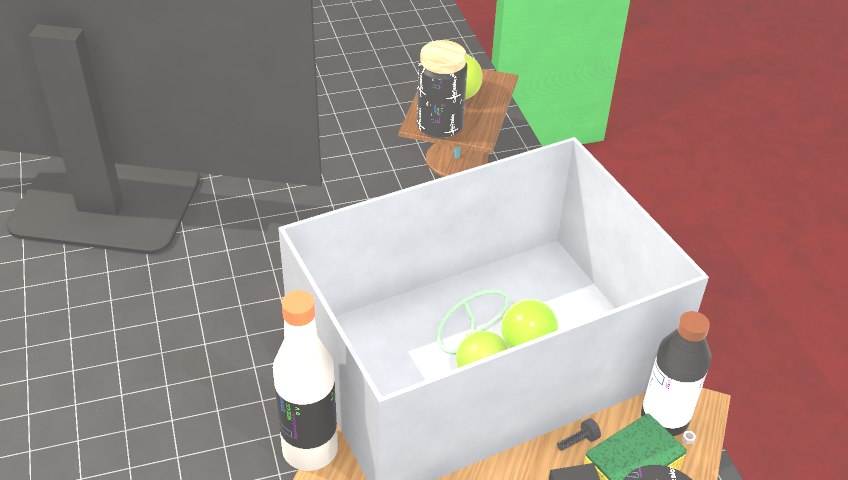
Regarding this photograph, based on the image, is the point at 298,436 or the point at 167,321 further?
the point at 167,321

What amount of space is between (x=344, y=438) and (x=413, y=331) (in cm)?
17.1

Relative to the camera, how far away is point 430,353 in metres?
1.212

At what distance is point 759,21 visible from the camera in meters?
3.507

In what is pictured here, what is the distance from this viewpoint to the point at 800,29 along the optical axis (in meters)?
3.478

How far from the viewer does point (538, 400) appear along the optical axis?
3.554 feet

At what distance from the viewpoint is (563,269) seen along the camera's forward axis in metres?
1.318

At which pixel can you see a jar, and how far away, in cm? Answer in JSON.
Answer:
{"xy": [441, 89], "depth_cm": 128.8}

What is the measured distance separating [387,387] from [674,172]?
1928 mm

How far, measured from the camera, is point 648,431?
1.099 metres

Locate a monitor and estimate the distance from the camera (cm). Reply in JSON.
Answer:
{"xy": [152, 109], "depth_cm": 126.2}

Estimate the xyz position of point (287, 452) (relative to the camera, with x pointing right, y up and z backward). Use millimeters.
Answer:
(-144, -224, -1086)

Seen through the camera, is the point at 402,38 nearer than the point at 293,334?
No

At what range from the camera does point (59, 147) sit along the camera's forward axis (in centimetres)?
132.7

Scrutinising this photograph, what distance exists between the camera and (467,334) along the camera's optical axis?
119.2 cm

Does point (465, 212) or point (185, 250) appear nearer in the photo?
point (465, 212)

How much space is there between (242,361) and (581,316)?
1.348 feet

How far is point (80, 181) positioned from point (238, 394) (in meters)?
0.376

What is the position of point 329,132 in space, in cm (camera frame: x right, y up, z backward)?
(-13.9, 15.8, -151.8)
